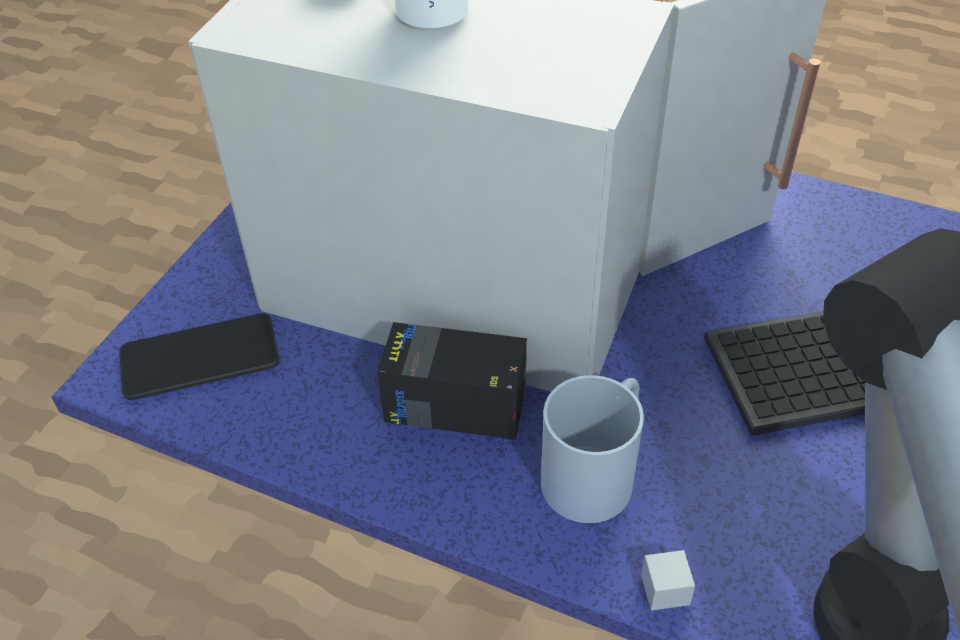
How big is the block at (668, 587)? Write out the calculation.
Actual span ~ 4.5 cm
Opposite edges: (664, 553), (671, 607)
Apparent span = sqrt((671 - 664)**2 + (607 - 553)**2) = 54 px
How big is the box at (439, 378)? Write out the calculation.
Actual span ~ 14.1 cm
Opposite edges: (377, 371), (525, 389)
Apparent span = sqrt((525 - 377)**2 + (389 - 371)**2) = 149 px
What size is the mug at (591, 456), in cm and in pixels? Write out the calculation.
Actual span ~ 13.4 cm
Opposite edges: (589, 522), (595, 375)
Apparent span = sqrt((595 - 589)**2 + (522 - 375)**2) = 147 px
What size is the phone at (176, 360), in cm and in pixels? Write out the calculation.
Actual span ~ 16.0 cm
Opposite edges: (121, 373), (275, 339)
Apparent span = sqrt((275 - 121)**2 + (373 - 339)**2) = 158 px
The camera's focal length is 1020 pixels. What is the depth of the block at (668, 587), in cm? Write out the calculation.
Depth = focal length * actual span / apparent span = 1020 * 4.5 / 54 = 85.0 cm
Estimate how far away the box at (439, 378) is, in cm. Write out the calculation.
Depth = focal length * actual span / apparent span = 1020 * 14.1 / 149 = 96.5 cm
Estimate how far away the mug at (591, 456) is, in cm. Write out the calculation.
Depth = focal length * actual span / apparent span = 1020 * 13.4 / 147 = 93.0 cm
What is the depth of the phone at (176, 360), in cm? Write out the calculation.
Depth = focal length * actual span / apparent span = 1020 * 16.0 / 158 = 103.3 cm
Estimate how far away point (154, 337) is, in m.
1.083
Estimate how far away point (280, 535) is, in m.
1.873
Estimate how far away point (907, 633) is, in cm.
75.2
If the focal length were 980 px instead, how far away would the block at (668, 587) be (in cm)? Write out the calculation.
Depth = focal length * actual span / apparent span = 980 * 4.5 / 54 = 81.7 cm
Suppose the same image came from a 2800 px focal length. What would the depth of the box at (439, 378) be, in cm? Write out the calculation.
Depth = focal length * actual span / apparent span = 2800 * 14.1 / 149 = 265.0 cm
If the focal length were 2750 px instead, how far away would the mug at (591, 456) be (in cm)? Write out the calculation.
Depth = focal length * actual span / apparent span = 2750 * 13.4 / 147 = 250.7 cm
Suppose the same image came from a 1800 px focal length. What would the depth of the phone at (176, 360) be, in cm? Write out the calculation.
Depth = focal length * actual span / apparent span = 1800 * 16.0 / 158 = 182.3 cm
